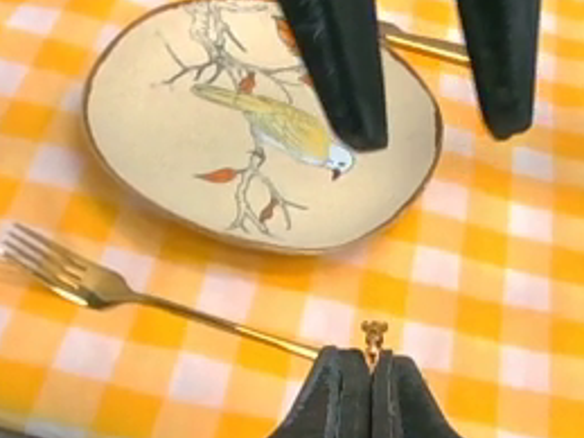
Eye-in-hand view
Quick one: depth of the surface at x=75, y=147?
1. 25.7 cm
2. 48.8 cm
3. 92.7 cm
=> 2
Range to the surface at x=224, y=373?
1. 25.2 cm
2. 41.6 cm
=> 2
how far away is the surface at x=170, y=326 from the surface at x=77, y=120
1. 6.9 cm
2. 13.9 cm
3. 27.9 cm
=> 2
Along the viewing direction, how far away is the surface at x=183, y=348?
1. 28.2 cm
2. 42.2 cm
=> 2
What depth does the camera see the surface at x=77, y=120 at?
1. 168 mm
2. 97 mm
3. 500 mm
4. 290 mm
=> 3
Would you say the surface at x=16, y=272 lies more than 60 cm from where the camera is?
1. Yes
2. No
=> 2
